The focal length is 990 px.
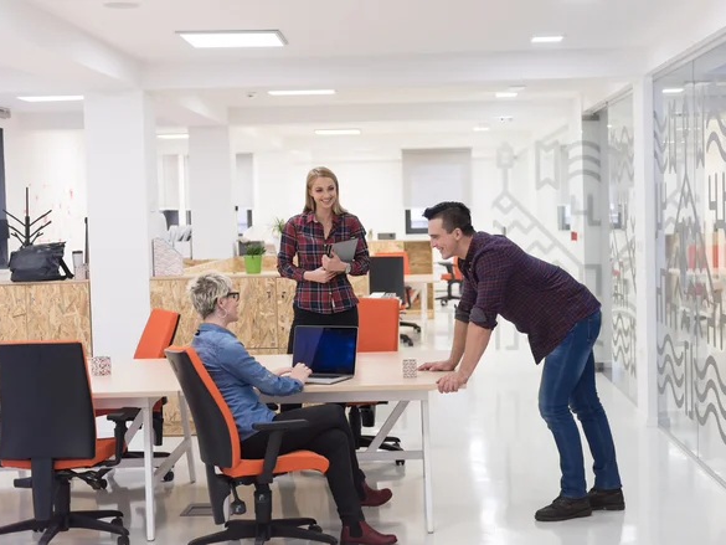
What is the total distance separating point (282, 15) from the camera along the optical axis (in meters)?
5.94

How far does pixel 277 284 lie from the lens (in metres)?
7.39

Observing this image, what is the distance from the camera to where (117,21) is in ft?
19.6

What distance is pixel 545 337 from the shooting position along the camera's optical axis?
185 inches

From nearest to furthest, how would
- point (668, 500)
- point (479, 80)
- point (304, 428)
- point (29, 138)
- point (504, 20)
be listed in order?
1. point (304, 428)
2. point (668, 500)
3. point (504, 20)
4. point (479, 80)
5. point (29, 138)

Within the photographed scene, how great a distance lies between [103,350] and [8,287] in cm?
84

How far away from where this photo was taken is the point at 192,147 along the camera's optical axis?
10993mm

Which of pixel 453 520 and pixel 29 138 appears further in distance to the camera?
pixel 29 138

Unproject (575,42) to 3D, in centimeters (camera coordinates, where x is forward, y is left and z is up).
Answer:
(701, -151, 163)

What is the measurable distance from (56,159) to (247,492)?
7326mm

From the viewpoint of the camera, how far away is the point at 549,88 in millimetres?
8343

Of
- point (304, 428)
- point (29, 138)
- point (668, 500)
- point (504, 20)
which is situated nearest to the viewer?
point (304, 428)

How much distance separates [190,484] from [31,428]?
4.93 ft

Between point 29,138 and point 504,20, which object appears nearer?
point 504,20

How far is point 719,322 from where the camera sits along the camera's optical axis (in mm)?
5538

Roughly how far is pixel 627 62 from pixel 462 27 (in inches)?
55.2

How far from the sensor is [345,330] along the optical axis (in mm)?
4633

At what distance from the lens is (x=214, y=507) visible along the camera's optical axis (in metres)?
4.24

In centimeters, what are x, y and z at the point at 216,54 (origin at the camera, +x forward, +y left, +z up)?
(709, 105, 157)

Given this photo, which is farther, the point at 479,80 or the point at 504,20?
the point at 479,80

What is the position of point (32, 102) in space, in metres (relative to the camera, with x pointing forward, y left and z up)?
(9.96, 3.33, 1.71)

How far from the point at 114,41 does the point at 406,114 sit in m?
5.15

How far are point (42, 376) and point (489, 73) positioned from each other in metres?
4.30
